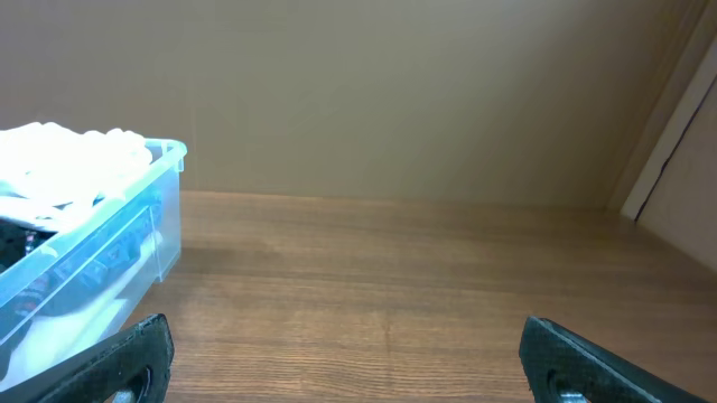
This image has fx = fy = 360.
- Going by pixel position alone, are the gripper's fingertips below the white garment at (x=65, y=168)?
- Yes.
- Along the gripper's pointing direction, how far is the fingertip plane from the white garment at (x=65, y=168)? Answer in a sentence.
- The approach-axis offset between the TCP and the white garment at (x=65, y=168) is 23.0cm.
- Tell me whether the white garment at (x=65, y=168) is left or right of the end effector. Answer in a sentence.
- With the gripper as reference, the white garment at (x=65, y=168) sits to the left.
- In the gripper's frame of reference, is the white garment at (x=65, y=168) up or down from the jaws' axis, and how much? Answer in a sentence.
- The up/down move of the end effector in its own frame that lines it up with the white garment at (x=65, y=168) is 3.6cm down.
